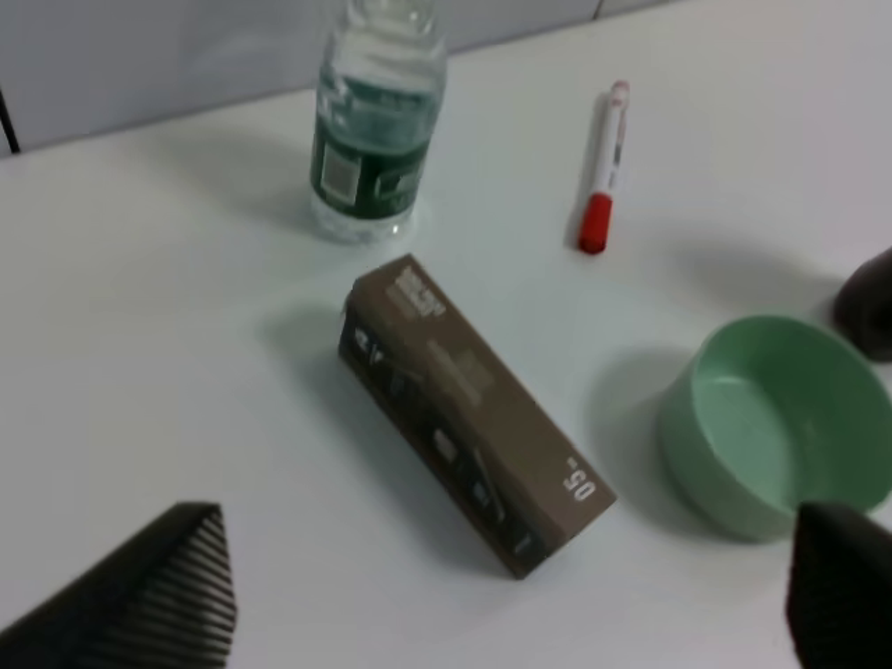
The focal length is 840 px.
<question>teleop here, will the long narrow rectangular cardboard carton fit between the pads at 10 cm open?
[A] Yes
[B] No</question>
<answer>[A]</answer>
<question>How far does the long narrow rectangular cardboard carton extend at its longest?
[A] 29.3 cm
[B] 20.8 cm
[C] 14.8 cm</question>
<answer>[C]</answer>
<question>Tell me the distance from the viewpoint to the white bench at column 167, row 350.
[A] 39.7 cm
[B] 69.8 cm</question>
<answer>[A]</answer>
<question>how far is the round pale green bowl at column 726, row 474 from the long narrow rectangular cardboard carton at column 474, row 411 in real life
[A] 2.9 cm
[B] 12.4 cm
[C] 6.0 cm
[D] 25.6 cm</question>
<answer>[B]</answer>
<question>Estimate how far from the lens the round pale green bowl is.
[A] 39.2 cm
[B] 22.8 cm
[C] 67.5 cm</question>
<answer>[A]</answer>
